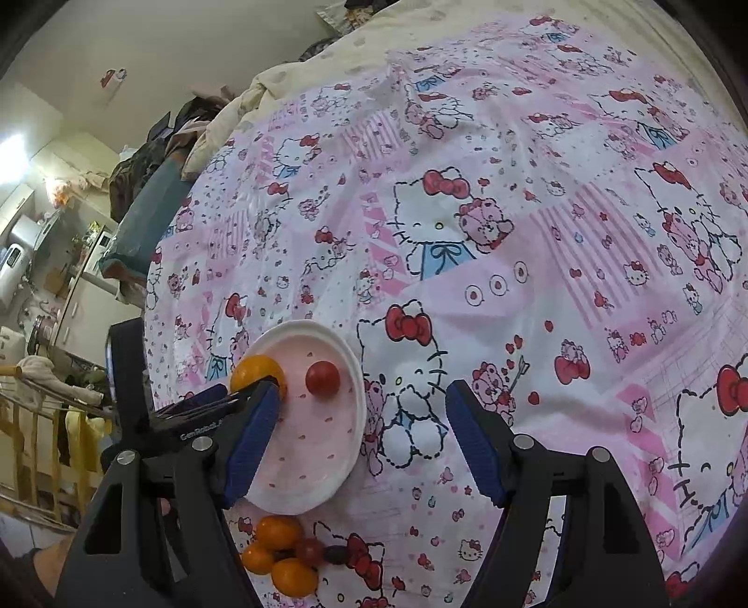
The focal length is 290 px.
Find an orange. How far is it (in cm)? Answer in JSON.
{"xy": [253, 368], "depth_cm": 27.4}
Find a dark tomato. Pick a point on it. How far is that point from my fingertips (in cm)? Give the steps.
Where the fingertips would meet: at (365, 391), depth ~ 12.9 cm
Dark tomato: at (323, 376), depth ~ 25.1 cm
Ahead = object depth - fingertip depth = 25.1 - 12.9 = 12.2 cm
Right of the fingertips ~ -3.6 cm
Down from the fingertips ~ 2.1 cm
Straight-line distance = sqrt(ahead**2 + right**2 + down**2) = sqrt(12.2**2 + (-3.6)**2 + 2.1**2) = 12.9 cm
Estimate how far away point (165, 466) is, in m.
0.063
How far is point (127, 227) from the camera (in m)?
0.447
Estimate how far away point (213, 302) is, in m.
0.428
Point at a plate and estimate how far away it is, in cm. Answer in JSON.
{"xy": [310, 454], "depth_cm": 25.0}
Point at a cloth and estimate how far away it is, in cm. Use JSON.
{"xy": [528, 153], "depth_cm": 20.7}
